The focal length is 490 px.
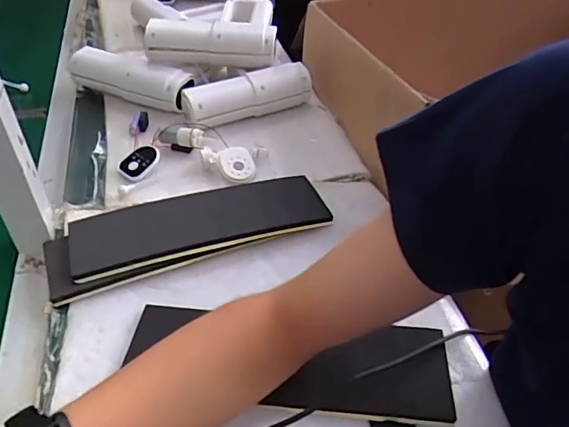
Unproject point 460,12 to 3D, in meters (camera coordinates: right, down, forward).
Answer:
(0.370, -0.422, 1.031)

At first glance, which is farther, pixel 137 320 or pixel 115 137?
pixel 115 137

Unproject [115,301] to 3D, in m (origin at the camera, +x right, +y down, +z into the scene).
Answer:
(-0.176, 0.092, 0.510)

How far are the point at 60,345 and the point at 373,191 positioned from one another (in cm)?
41.0

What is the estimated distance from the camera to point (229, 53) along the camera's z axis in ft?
2.727

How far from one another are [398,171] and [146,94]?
612mm

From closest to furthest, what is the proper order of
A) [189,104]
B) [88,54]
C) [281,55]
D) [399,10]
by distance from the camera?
[189,104], [88,54], [399,10], [281,55]

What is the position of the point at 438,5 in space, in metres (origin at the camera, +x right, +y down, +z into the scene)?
(0.309, -0.417, 0.984)

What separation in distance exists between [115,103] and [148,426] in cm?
63.9

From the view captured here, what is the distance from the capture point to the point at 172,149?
2.434 feet

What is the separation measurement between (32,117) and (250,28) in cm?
39.8

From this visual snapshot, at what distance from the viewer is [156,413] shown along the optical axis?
0.363 meters

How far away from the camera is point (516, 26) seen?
1.117 m

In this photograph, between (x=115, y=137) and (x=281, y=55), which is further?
(x=281, y=55)

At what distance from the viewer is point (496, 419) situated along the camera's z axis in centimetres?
41.8

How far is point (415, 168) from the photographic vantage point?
1.020ft

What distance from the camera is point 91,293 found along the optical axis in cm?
51.0

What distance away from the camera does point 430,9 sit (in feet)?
3.318

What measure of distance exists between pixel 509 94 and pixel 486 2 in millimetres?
890

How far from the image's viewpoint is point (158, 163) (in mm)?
696

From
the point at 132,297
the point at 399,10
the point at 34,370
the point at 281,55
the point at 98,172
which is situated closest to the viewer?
the point at 34,370

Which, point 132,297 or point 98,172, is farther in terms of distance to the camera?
point 98,172

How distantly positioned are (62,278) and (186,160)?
0.265 meters
